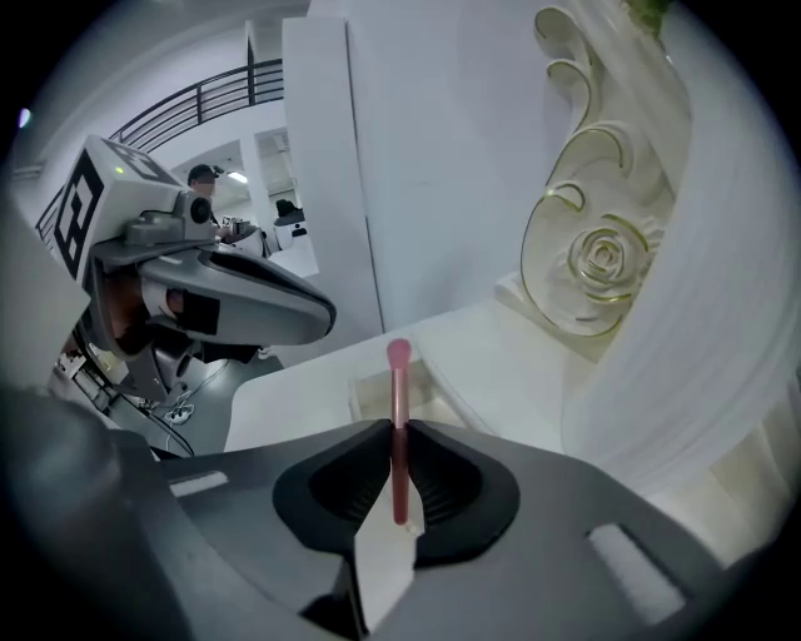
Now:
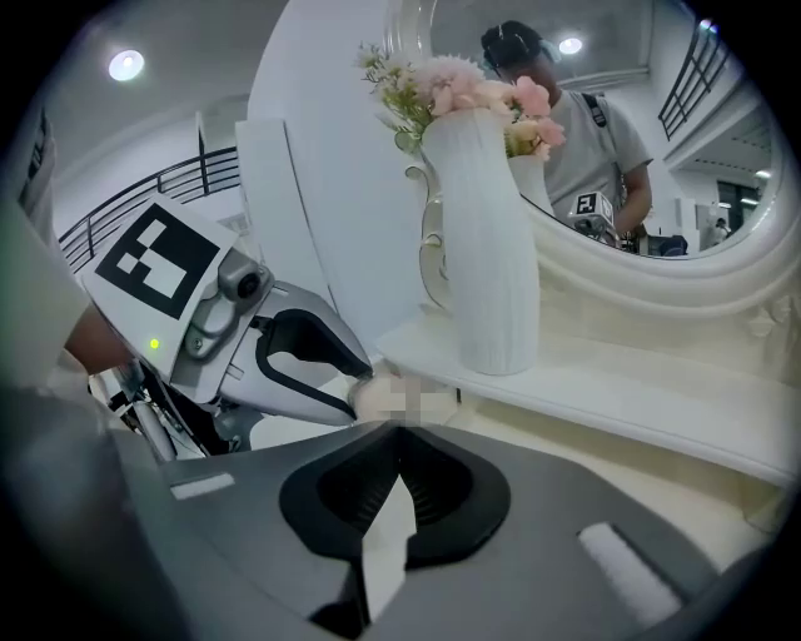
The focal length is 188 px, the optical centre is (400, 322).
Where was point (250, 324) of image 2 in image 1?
moved
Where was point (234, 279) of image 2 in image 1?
moved
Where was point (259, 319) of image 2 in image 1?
moved
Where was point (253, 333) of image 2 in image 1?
moved
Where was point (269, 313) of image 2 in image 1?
moved
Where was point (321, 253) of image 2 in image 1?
[366, 181]
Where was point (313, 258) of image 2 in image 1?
[356, 186]
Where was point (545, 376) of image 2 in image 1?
out of view
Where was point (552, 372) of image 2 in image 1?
out of view
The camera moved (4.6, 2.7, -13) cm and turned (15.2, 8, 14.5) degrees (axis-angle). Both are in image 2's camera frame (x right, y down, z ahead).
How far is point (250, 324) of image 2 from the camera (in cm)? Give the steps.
Match in image 1: it moved, so can't triangulate
Estimated depth ≈ 11.4 cm
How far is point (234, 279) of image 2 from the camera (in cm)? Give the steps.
Match in image 1: it moved, so can't triangulate
Estimated depth ≈ 8.9 cm
